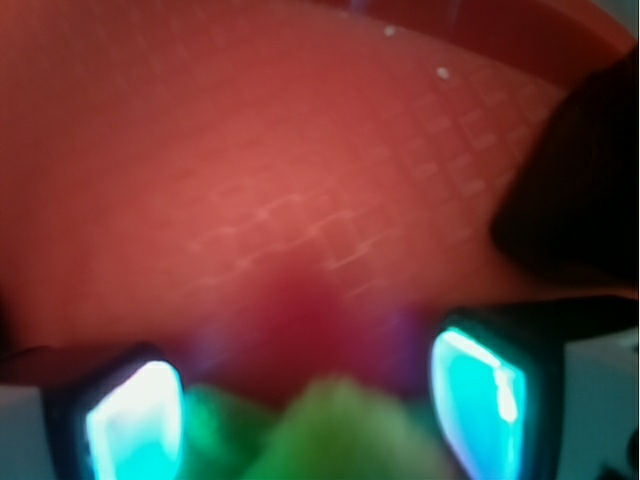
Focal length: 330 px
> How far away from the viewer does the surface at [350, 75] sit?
About 8.4cm.
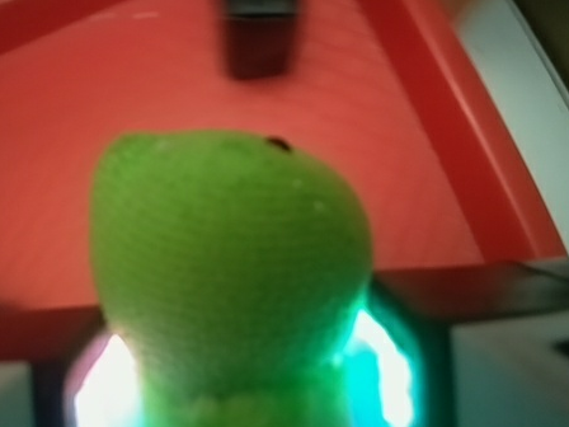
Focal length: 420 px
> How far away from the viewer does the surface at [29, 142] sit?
About 13.0cm.
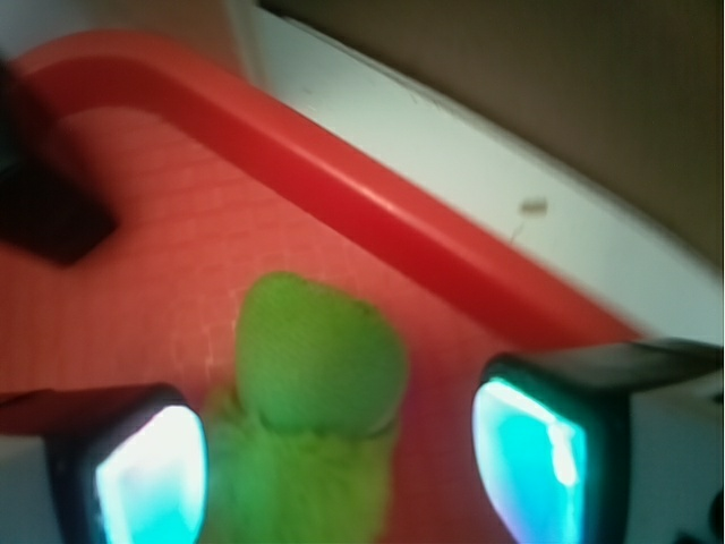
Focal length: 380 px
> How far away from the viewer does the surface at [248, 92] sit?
About 9.1cm.
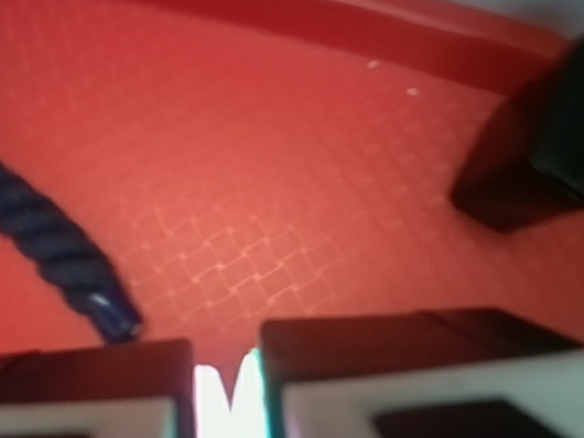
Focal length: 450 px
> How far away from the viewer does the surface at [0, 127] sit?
About 13.4cm.
